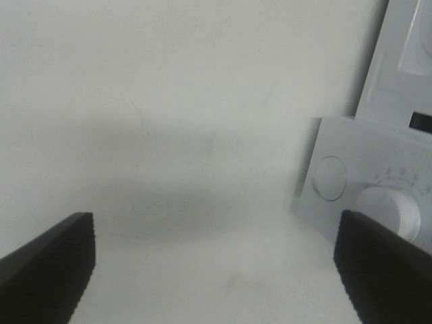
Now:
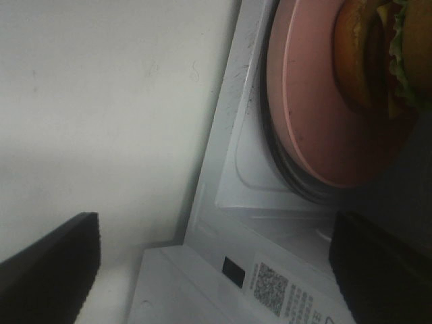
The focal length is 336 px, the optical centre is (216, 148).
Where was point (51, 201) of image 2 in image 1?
[252, 54]
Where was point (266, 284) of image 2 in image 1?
out of view
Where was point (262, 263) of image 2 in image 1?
out of view
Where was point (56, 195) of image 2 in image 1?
[255, 49]
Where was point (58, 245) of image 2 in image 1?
on the gripper
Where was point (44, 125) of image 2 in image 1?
out of view
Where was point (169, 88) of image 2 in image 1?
out of view
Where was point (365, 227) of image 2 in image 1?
on the gripper
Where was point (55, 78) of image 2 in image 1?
out of view
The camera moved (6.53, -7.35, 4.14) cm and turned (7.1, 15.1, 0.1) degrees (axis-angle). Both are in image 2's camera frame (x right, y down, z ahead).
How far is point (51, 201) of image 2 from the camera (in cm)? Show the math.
In image 1: (252, 54)
Lens distortion: small
Corrected for the turn = (252, 54) rotated by (-7.1, -15.1, -0.1) degrees = (163, 97)
Parallax in x = 163 − 51 = 112 px
Pixels from centre = 163 − 216 = -53 px
Depth = (focal length × move right − pixels from centre × move ahead) ÷ parallax = (336 × 6.53 − (-53) × 4.14) ÷ 112 = (2194.08 − (-219.42)) ÷ 112 = 2413.5 ÷ 112 = 21.5 cm
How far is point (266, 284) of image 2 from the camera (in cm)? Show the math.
In image 1: out of view, so can't triangulate
Depth ≈ 16.4 cm
